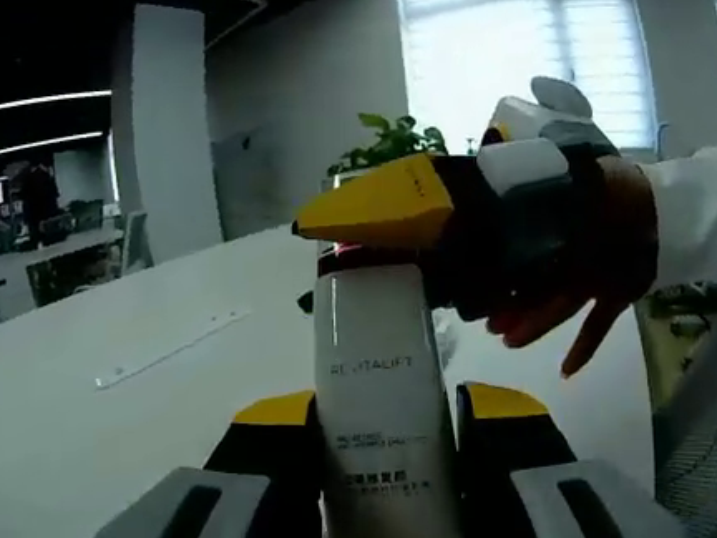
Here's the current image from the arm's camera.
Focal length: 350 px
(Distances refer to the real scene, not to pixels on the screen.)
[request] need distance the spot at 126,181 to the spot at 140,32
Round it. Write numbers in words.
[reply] one hundred twenty-eight centimetres
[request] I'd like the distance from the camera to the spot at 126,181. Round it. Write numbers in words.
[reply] two hundred forty-six centimetres
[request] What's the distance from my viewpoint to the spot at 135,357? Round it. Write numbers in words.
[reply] forty-five centimetres
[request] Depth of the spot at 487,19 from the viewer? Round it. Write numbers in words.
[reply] one hundred eighty-seven centimetres
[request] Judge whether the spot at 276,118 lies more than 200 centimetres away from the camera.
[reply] yes
